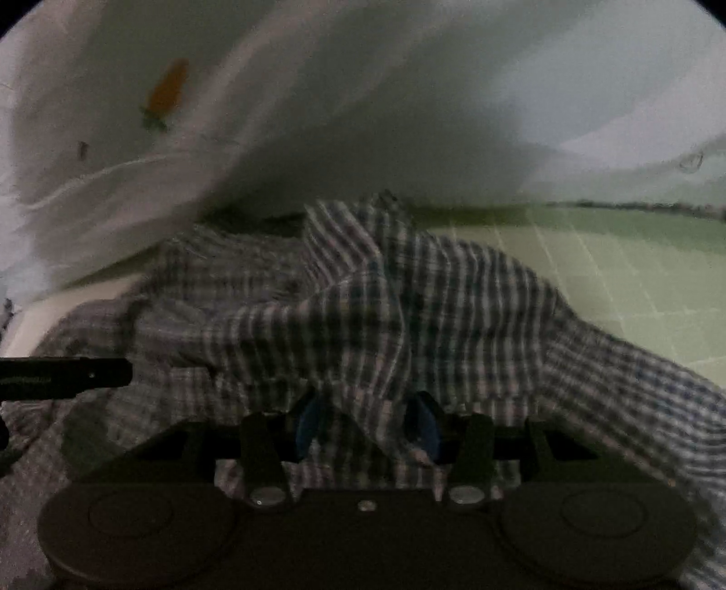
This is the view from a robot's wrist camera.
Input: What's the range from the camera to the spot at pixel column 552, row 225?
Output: 26.8 cm
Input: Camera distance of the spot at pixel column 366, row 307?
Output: 14.9 cm
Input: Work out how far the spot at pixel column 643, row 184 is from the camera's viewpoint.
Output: 22.0 cm
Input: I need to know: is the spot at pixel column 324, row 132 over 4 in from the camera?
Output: yes
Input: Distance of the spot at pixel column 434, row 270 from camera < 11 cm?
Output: no
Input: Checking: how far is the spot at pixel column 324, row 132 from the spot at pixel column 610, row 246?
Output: 25.8 cm
